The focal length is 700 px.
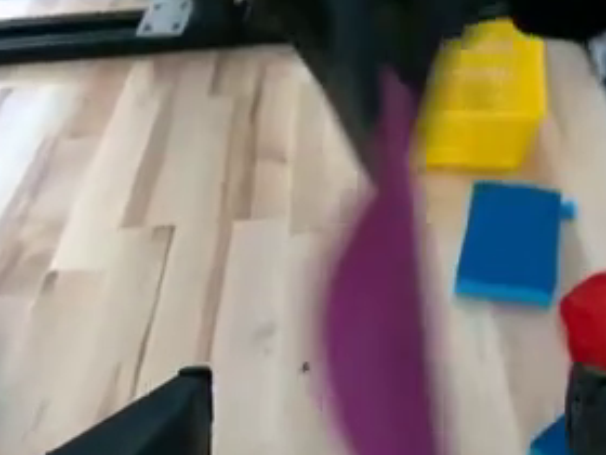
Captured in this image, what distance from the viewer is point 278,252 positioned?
19.89 inches

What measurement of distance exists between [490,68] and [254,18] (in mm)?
257

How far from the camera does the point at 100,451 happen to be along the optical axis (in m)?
0.08

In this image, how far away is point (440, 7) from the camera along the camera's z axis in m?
0.19

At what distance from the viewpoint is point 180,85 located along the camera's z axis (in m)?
0.70

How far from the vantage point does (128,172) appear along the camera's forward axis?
600 millimetres

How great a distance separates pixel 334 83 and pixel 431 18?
0.03 m

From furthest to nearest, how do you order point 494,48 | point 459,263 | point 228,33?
point 228,33 > point 494,48 > point 459,263

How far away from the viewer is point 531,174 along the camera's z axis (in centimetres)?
54.3

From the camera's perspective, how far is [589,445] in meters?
0.10

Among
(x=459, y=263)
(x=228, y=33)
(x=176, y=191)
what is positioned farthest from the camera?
(x=228, y=33)

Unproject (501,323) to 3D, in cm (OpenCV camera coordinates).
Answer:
(12.4, 6.0, 43.1)

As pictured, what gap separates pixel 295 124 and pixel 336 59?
0.44m

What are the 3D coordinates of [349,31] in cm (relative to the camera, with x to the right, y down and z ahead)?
(1.2, -5.1, 18.6)

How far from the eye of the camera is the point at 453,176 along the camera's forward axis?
55.0 cm

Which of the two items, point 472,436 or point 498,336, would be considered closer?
point 472,436

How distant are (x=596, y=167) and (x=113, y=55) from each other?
19.62 inches

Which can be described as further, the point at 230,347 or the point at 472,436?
the point at 230,347

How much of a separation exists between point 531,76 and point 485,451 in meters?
0.33

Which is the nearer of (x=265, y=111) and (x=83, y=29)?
(x=265, y=111)

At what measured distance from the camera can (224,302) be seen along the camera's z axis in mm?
473

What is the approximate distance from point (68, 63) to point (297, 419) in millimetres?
517

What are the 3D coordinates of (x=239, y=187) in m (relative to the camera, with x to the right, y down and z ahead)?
(-0.050, -0.031, 0.569)
